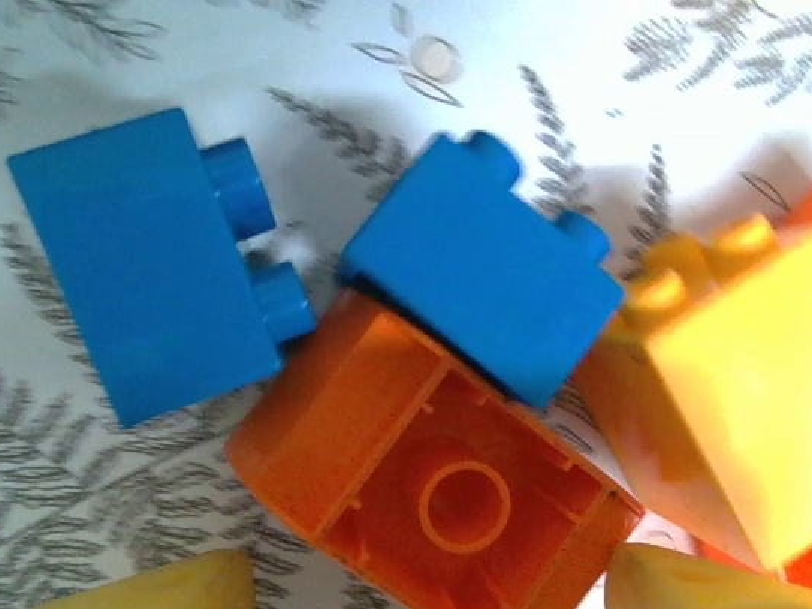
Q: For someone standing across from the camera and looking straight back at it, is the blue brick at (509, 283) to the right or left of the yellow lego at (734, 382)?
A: Right.
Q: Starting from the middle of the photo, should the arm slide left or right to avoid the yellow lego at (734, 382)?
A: Left.
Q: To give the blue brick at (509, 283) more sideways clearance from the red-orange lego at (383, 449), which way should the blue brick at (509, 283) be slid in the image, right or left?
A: Right.
